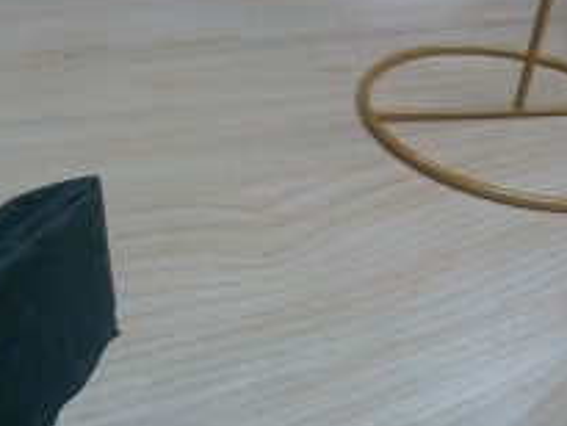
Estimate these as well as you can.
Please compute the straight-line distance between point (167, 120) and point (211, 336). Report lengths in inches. I get 5.1 inches.
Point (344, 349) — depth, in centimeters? 17.9 centimeters from the camera.
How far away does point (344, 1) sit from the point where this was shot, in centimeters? Roughly 42.0 centimeters from the viewpoint.
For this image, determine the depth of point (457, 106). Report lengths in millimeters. About 302 millimeters.
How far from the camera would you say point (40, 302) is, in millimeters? Roughly 75 millimeters from the viewpoint.
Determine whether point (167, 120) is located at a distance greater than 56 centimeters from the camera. no
